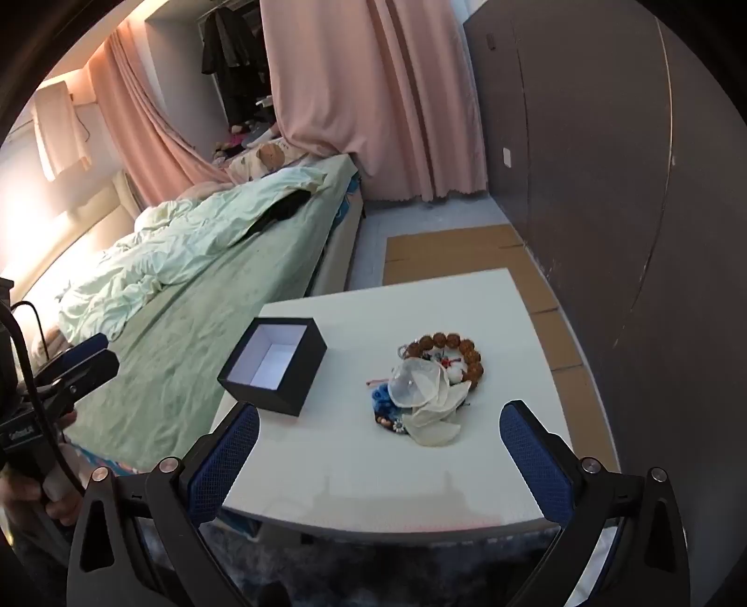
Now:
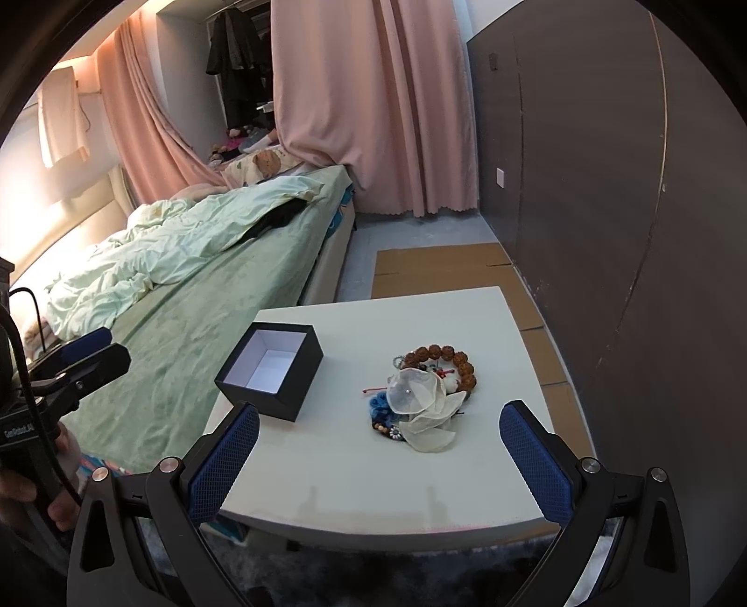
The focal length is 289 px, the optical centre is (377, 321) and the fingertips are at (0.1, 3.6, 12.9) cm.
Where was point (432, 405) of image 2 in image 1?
[435, 397]
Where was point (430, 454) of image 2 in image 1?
[434, 448]
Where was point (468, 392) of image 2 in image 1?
[474, 382]
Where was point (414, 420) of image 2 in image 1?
[417, 413]
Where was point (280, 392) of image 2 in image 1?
[281, 388]
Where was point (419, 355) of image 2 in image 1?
[423, 344]
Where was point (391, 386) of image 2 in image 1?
[393, 377]
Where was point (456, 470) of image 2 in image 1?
[461, 464]
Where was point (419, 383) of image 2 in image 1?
[423, 374]
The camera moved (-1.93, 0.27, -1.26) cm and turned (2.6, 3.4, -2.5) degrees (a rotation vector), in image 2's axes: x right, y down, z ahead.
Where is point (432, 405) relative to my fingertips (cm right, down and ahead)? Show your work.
In image 1: (435, 397)
Lens distortion: small
Without the rotation = (435, 397) rotated by (-2.6, -3.4, 2.5) degrees = (414, 412)
Disparity in x = 414 - 432 = -18 px
Pixels from centre = 414 - 377 = 37 px
Depth = (focal length · move right - pixels from centre · move ahead) / disparity = (289 · (-1.93) - 37 · (-1.26)) / (-18) = (-557.77 - (-46.62)) / (-18) = -511.15 / (-18) = 28.4 cm
Right of the camera ≈ 5.7 cm
Down from the camera ≈ 8.6 cm
From the fingertips = (right, down, depth) - fingertips = (5.7, 8.6, 28.4) - (0.1, 3.6, 12.9) = (5.6, 5.0, 15.5) cm
Between the fingers? no
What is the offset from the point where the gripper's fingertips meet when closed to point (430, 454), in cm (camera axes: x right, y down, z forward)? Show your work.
In image 1: (434, 448)
Lens distortion: too large to triangulate
Estimated depth ≈ 27.8 cm
Right of the camera ≈ 5.6 cm
Down from the camera ≈ 14.0 cm
From the fingertips = (right, down, depth) - fingertips = (5.6, 14.0, 27.8) - (0.1, 3.6, 12.9) = (5.5, 10.4, 14.9) cm
Between the fingers? no
